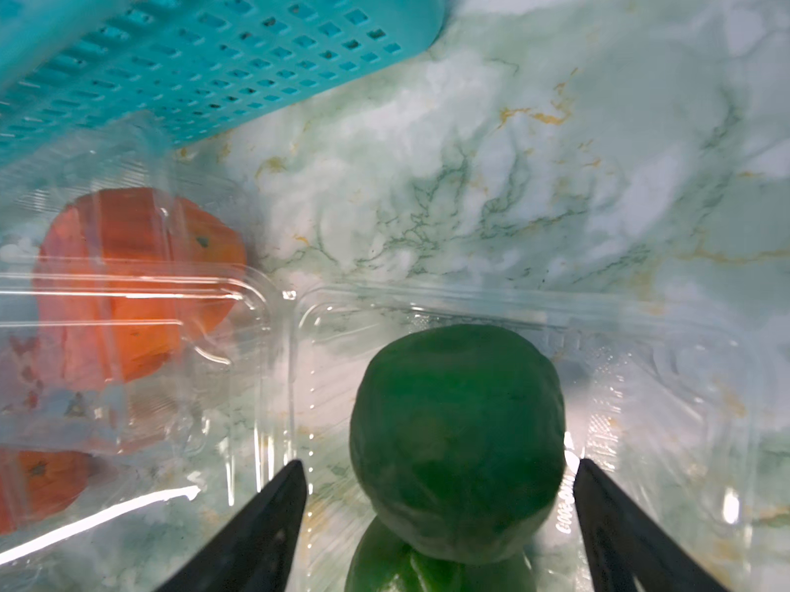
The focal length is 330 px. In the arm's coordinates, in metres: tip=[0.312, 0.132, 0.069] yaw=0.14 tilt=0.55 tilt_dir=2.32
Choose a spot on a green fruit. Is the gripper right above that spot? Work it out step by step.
Green fruit: pixel (387, 566)
Where the gripper would land: (475, 404)
Offset right in the picture ≈ -0.019 m
Offset up in the picture ≈ -0.037 m
Picture right, in the arm's axes = (cos(yaw), sin(yaw)) = (cos(0.14), sin(0.14)) = (0.990, 0.140)
Picture up, in the arm's axes = (-sin(yaw), cos(yaw)) = (-0.140, 0.990)
Move = offset right · picture right + offset up · picture up = -0.019 · (0.990, 0.140) + (-0.037) · (-0.140, 0.990) = (-0.014, -0.039) m
Goal = tip + move = (0.312, 0.132) + (-0.014, -0.039) = (0.298, 0.093) m
Length of the move = √((-0.014)² + (-0.039)²) = 0.041 m
Lined up (within 0.02 m)? 0.041 ≥ 0.02, so no
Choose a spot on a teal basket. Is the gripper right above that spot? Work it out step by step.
Teal basket: pixel (200, 58)
Where the gripper would land: (475, 404)
Offset right in the picture ≈ -0.091 m
Offset up in the picture ≈ 0.128 m
Picture right, in the arm's axes = (cos(yaw), sin(yaw)) = (cos(0.14), sin(0.14)) = (0.990, 0.140)
Picture up, in the arm's axes = (-sin(yaw), cos(yaw)) = (-0.140, 0.990)
Move = offset right · picture right + offset up · picture up = -0.091 · (0.990, 0.140) + 0.128 · (-0.140, 0.990) = (-0.108, 0.114) m
Goal = tip + move = (0.312, 0.132) + (-0.108, 0.114) = (0.204, 0.246) m
Length of the move = √((-0.108)² + 0.114²) = 0.157 m
Lined up (within 0.02 m)? 0.157 ≥ 0.02, so no
